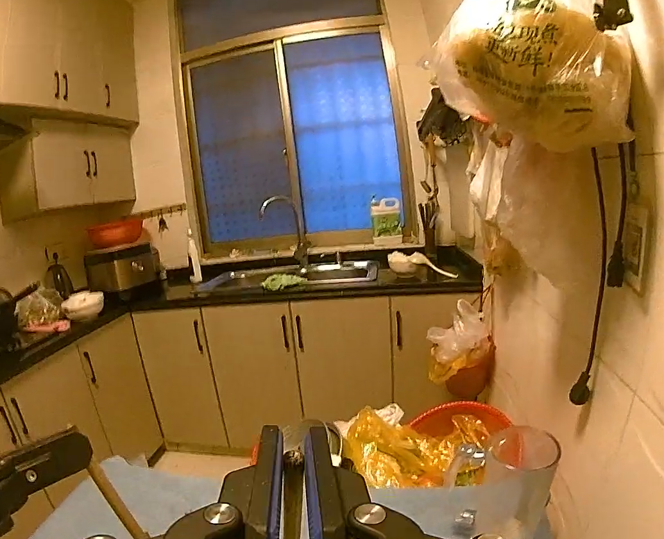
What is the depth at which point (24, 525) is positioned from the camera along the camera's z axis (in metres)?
0.736

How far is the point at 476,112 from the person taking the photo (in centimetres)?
49.3

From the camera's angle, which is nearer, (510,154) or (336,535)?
(336,535)

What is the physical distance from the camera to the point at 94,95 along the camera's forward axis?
1.525 meters

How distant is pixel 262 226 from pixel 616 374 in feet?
6.077

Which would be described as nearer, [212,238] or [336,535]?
[336,535]

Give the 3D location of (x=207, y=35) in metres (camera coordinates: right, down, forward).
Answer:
(-0.647, -1.366, 1.885)

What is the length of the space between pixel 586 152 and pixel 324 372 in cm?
121.4

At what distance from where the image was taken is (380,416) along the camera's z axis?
33.76 inches

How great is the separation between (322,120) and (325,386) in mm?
1317

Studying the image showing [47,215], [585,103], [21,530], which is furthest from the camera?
[47,215]

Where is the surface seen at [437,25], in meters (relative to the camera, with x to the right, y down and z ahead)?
(0.475, -1.073, 1.435)

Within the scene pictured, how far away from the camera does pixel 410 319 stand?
1372 millimetres

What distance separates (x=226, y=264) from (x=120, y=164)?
821 mm

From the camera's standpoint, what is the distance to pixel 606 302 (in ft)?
1.561

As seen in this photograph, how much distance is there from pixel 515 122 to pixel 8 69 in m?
1.629

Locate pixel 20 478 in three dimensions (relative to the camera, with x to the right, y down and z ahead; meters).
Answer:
(-0.108, 0.069, 0.091)

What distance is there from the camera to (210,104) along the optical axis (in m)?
1.986

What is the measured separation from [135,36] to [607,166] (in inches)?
93.96

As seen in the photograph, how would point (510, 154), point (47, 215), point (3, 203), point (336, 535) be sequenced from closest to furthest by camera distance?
point (336, 535), point (510, 154), point (3, 203), point (47, 215)

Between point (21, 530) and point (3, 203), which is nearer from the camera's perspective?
point (21, 530)

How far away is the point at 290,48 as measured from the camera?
186.6 cm

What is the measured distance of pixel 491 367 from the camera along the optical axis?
1168 millimetres
